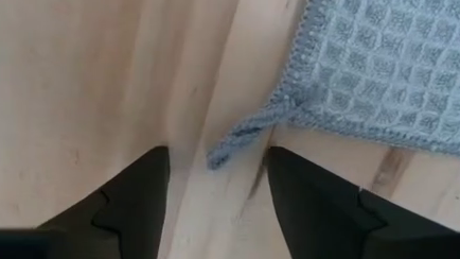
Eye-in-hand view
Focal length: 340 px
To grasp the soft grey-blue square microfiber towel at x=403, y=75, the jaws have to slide right.
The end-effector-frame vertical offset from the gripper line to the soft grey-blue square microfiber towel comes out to 0.03 meters up.
